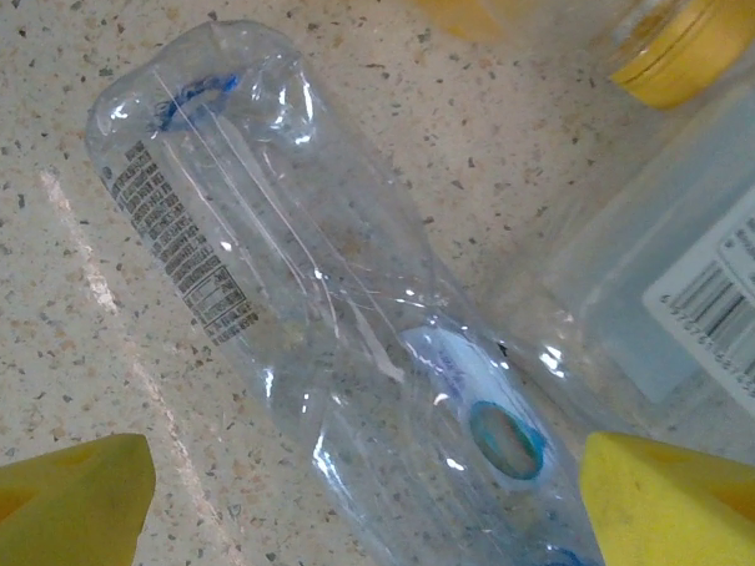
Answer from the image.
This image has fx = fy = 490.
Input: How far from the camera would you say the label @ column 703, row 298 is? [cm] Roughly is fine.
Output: About 10 cm.
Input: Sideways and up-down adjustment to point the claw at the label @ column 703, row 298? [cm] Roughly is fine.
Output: Right: 7 cm, then up: 2 cm.
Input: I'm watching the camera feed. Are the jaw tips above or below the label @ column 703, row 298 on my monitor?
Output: Below.
